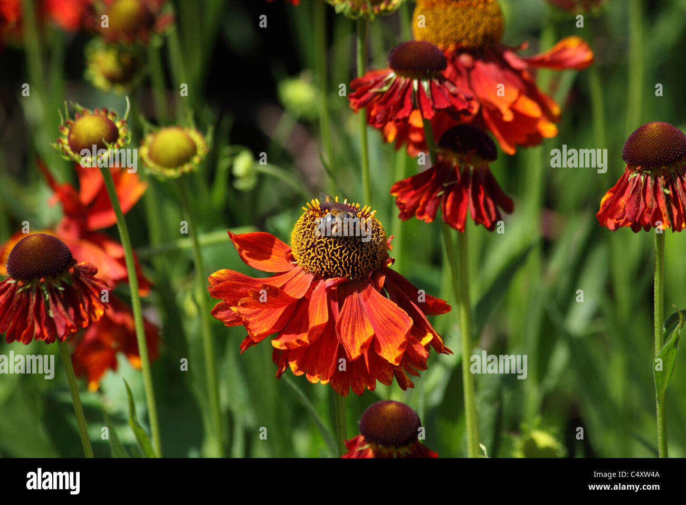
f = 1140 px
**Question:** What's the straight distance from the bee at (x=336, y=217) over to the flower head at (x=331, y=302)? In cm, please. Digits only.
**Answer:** 1.8

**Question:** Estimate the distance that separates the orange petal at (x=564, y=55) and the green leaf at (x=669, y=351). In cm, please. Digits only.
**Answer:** 10.3

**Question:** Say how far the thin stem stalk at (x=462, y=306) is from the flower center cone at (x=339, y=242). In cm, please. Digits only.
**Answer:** 4.3

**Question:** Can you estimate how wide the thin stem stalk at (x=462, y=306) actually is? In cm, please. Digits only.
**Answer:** 0.3

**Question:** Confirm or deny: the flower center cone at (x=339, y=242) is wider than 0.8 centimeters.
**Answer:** Yes

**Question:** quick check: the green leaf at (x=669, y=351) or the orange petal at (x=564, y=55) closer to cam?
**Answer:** green leaf

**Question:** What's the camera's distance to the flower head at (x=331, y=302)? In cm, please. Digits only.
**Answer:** 23.6

